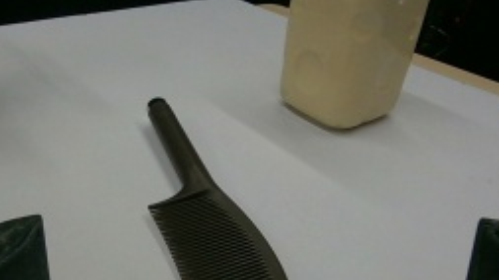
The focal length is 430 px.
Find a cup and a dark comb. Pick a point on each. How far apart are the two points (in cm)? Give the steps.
Cup: pixel (357, 6), depth: about 28.3 cm
Dark comb: pixel (233, 279), depth: about 21.0 cm
Gap across the image: about 18.8 cm
Depth gap = 28.3 - 21.0 = 7.3 cm
Straight-line distance = sqrt(gap across the image^2 + depth gap^2) = sqrt(18.8^2 + 7.3^2) = 20.2 cm
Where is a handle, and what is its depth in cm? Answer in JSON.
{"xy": [190, 170], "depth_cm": 27.2}
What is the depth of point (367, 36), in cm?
29.3
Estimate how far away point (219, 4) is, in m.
0.64
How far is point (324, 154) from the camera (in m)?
0.32
